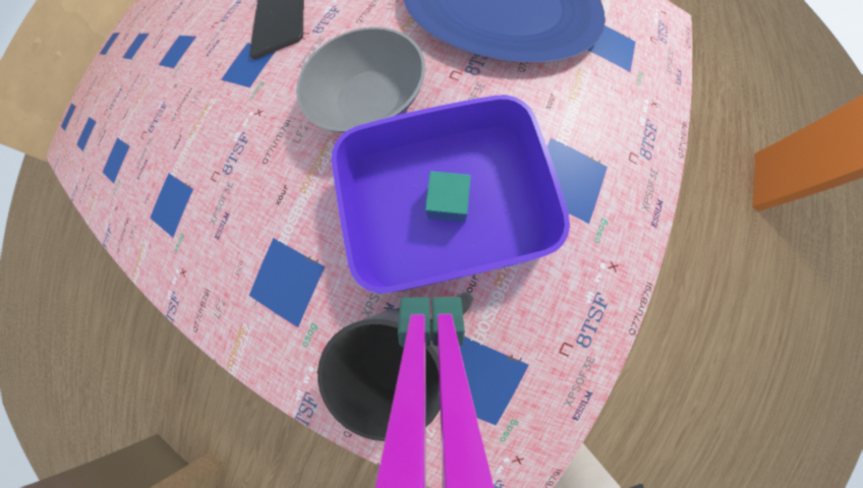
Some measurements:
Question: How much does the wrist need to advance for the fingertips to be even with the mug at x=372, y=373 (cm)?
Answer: Around 6.5 cm to go.

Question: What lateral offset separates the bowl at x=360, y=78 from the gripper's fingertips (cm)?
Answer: Roughly 6.8 cm left for the bowl at x=360, y=78.

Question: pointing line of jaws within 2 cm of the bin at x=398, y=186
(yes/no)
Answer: no

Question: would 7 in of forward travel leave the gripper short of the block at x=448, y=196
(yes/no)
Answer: no

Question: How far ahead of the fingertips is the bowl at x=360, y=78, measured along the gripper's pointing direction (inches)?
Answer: About 10.0 in, forward only.

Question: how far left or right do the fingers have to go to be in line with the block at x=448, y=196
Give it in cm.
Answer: 1.5 cm right.

